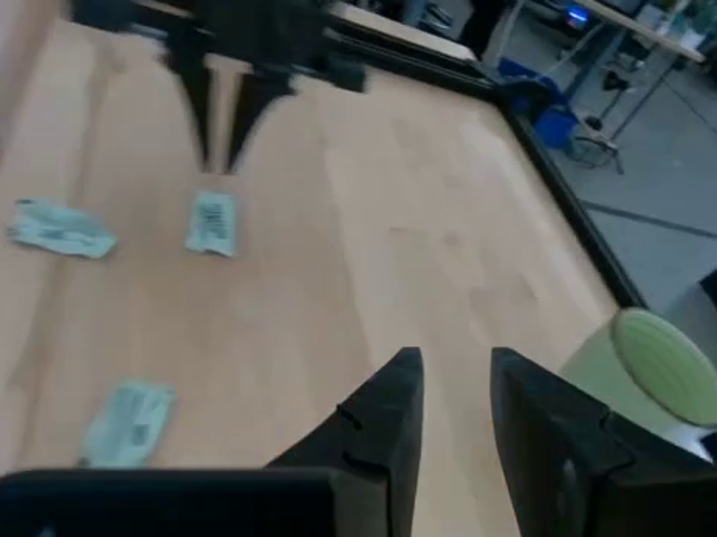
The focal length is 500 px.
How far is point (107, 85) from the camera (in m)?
0.411
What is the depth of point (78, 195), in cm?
33.0
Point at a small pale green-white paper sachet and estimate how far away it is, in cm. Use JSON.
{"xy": [214, 206], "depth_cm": 37.6}
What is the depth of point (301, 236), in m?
0.395
